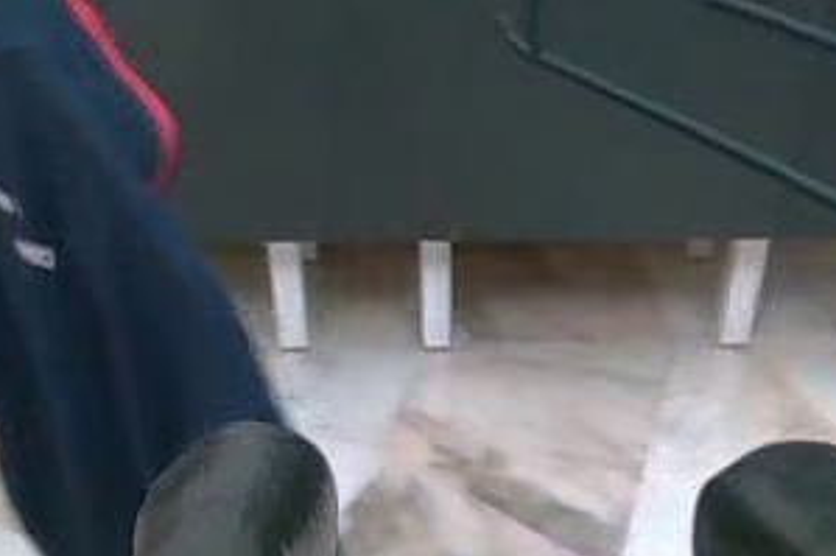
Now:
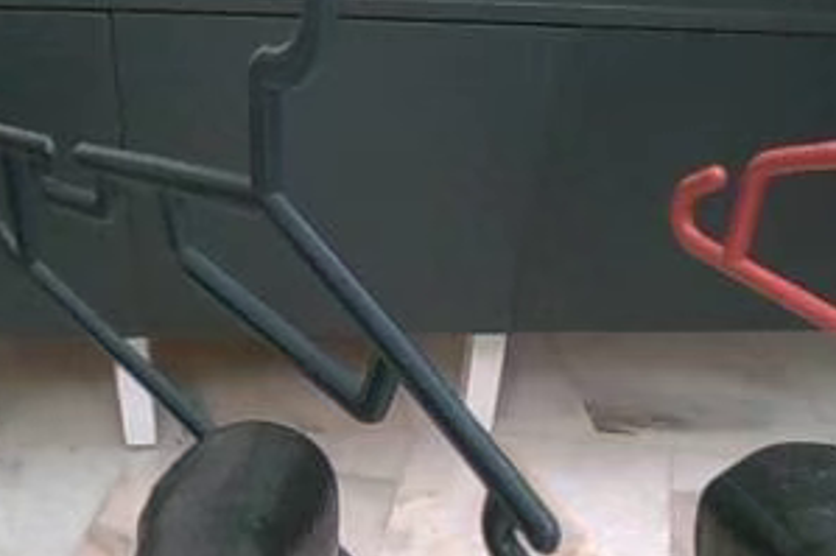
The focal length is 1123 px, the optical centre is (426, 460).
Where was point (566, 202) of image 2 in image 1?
[833, 116]
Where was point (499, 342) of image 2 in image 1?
[759, 256]
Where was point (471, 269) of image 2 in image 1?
[743, 179]
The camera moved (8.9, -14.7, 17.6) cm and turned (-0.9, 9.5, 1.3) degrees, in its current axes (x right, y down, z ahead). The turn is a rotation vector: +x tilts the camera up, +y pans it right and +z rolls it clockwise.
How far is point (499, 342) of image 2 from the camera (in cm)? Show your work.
In image 1: (759, 256)
Lens distortion: small
With the camera's turn undone = (759, 256) rotated by (0.9, -9.5, -1.3) degrees = (560, 240)
Shift in y = 240 - 342 = -102 px
Pixels from centre = 240 - 460 = -220 px
Depth = (focal length * move down - pixels from centre * move ahead) / shift = (1123 * (-14.7) - (-220) * 17.6) / (-102) = (-16508.1 - (-3872)) / (-102) = -12636.1 / (-102) = 123.9 cm
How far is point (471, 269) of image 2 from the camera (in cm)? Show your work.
In image 1: (743, 179)
Lens distortion: small
With the camera's turn undone = (743, 179) rotated by (0.9, -9.5, -1.3) degrees = (544, 164)
Shift in y = 164 - 269 = -105 px
Pixels from centre = 164 - 460 = -296 px
Depth = (focal length * move down - pixels from centre * move ahead) / shift = (1123 * (-14.7) - (-296) * 17.6) / (-105) = (-16508.1 - (-5209.6)) / (-105) = -11298.5 / (-105) = 107.6 cm
